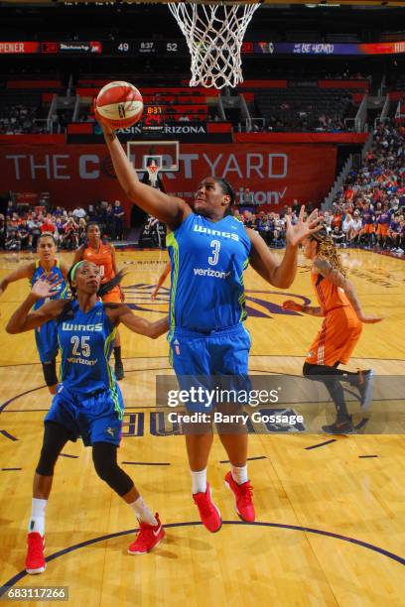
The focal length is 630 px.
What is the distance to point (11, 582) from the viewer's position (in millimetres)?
3410

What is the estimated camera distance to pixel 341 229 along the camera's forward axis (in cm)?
2212

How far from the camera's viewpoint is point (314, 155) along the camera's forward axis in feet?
83.4

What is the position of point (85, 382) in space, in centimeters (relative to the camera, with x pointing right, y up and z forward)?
(-70, -47, 374)

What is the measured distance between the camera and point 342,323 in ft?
18.7

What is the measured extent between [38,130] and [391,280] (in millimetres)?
17474

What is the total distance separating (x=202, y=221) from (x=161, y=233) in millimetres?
18737

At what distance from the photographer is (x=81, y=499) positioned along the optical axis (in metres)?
4.42

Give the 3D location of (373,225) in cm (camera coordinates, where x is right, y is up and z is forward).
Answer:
(584, 266, 2141)

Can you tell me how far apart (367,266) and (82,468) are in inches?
515

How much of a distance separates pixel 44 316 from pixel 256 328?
6.29 m

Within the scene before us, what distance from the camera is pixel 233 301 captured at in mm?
3537

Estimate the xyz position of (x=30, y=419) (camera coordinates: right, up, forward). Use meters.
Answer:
(-1.63, -1.09, 5.92)

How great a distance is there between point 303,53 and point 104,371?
31.2 meters

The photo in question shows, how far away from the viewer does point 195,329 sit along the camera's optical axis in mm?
3473

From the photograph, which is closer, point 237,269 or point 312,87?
point 237,269

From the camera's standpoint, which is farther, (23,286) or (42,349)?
(23,286)

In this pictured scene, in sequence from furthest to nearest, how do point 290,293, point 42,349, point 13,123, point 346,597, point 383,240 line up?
point 13,123, point 383,240, point 290,293, point 42,349, point 346,597

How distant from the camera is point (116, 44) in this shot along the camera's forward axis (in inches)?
1200

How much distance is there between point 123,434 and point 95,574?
209 centimetres

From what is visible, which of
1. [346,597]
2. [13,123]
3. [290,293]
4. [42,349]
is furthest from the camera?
[13,123]

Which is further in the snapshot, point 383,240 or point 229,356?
point 383,240

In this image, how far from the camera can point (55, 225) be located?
68.8 ft
